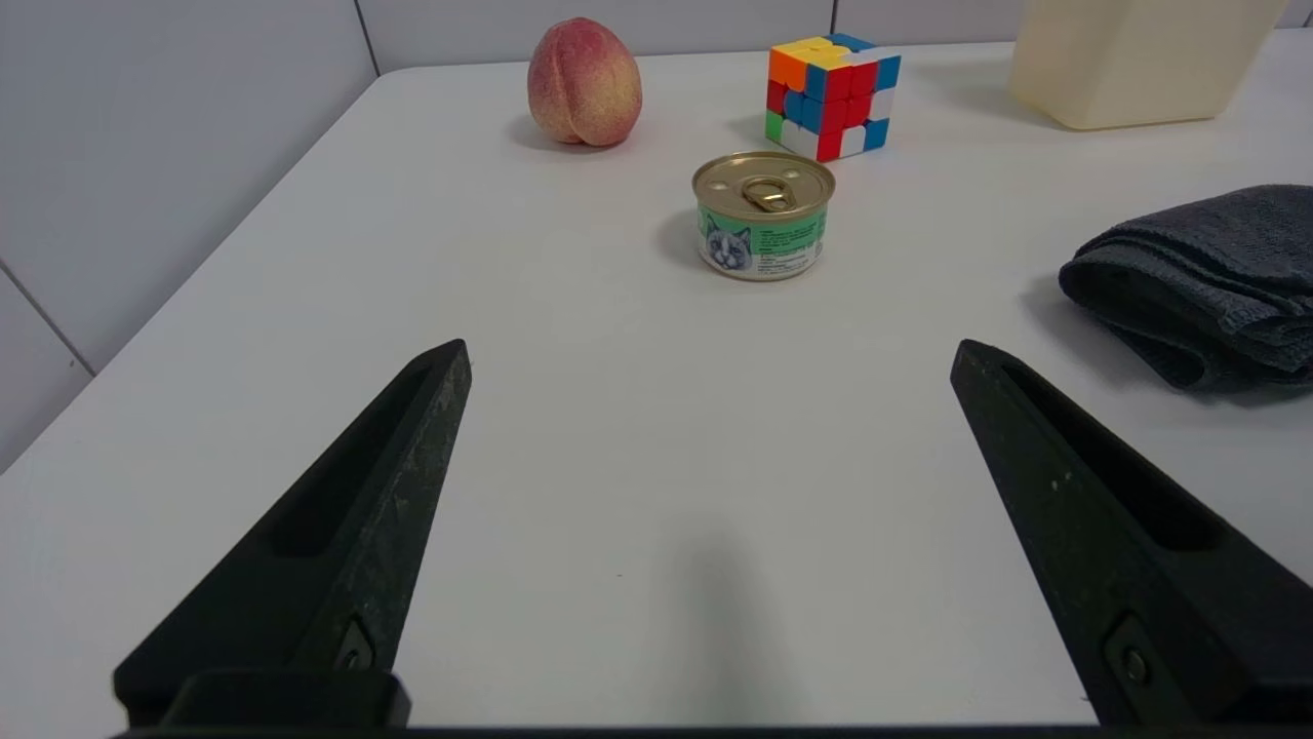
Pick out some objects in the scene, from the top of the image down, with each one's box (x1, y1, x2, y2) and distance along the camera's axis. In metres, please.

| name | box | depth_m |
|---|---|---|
| beige plastic container | [1009, 0, 1286, 129] | 0.401 |
| peach | [528, 17, 642, 147] | 0.392 |
| colorful Rubik's cube | [765, 34, 901, 162] | 0.377 |
| green tin can | [692, 152, 835, 280] | 0.286 |
| dark gray cloth | [1059, 185, 1313, 392] | 0.221 |

